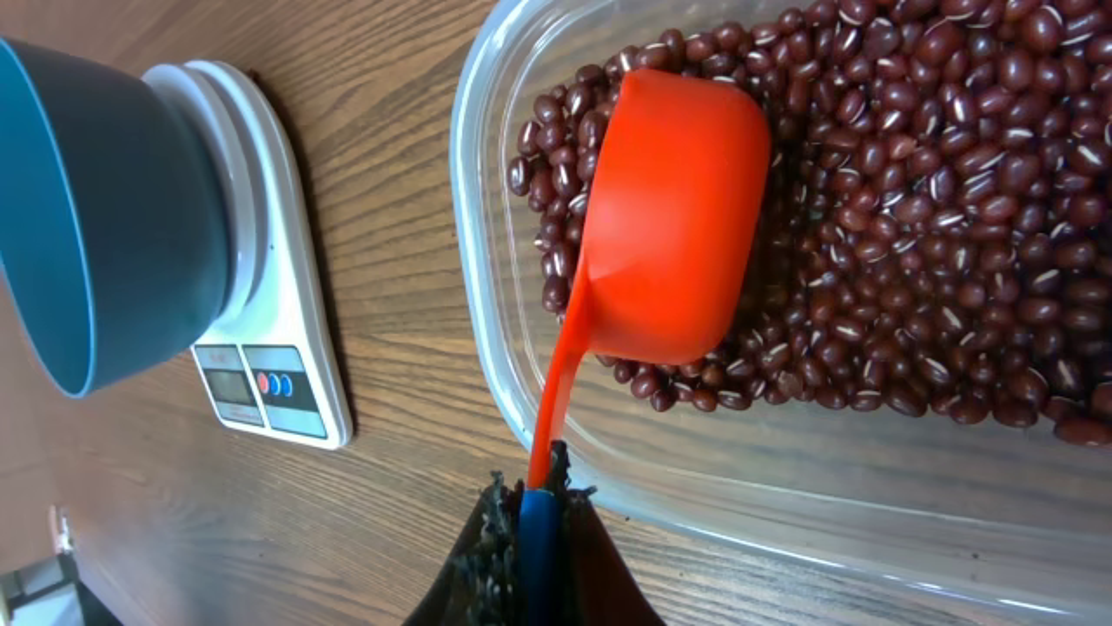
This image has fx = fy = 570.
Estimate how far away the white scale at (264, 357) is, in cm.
31.5
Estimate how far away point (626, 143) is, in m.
0.109
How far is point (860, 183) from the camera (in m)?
0.125
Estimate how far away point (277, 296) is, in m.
0.295
